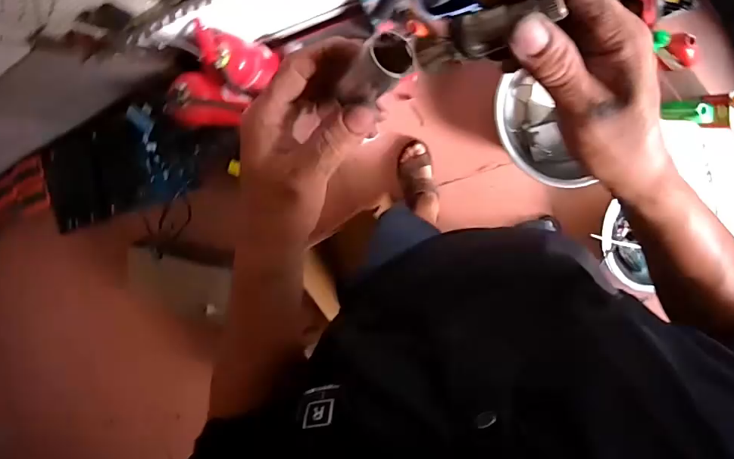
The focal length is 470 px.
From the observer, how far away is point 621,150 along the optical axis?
0.200 m

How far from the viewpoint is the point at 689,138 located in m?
1.267

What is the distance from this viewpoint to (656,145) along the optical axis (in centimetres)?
20.5

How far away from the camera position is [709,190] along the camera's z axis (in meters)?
1.250

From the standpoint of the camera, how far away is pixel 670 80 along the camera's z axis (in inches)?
43.90

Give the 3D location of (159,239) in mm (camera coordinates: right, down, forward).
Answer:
(-553, 41, 1156)

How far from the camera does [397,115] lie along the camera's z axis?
134.3cm

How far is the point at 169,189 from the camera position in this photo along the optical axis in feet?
3.836

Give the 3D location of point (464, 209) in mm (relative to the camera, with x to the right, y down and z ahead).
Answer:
(271, -53, 1286)

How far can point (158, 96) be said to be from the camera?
107.6 cm

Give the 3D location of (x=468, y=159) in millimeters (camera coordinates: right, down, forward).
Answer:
(284, -195, 1276)

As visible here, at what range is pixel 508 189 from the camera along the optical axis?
1.241 meters
